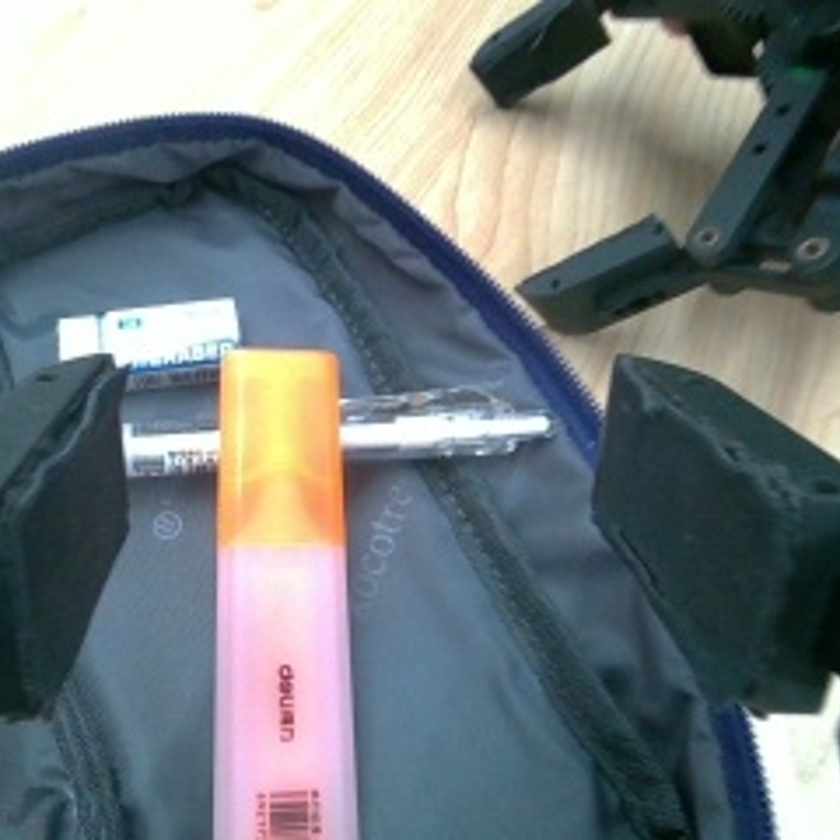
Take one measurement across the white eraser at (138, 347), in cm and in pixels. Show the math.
Actual size ≈ 4.2 cm
Opposite edges: (60, 355), (238, 338)
Apparent size = sqrt((238 - 60)^2 + (355 - 338)^2) = 179 px
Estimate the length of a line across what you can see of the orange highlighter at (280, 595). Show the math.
Actual size ≈ 2.4 cm
Opposite edges: (218, 595), (348, 595)
Apparent size = 348 - 218 = 130 px
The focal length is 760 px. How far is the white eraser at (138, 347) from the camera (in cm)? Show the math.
Distance from the camera = focal length * actual size / apparent size = 760 * 4.2 / 179 = 17.8 cm
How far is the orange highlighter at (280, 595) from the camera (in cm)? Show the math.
Distance from the camera = focal length * actual size / apparent size = 760 * 2.4 / 130 = 14.0 cm
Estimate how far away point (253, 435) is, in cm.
14.8
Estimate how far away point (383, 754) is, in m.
0.15
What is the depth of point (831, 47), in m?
0.17
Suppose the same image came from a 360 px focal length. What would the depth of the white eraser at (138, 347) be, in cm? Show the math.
Distance from the camera = focal length * actual size / apparent size = 360 * 4.2 / 179 = 8.4 cm
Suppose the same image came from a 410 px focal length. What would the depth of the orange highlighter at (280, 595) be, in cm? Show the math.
Distance from the camera = focal length * actual size / apparent size = 410 * 2.4 / 130 = 7.6 cm
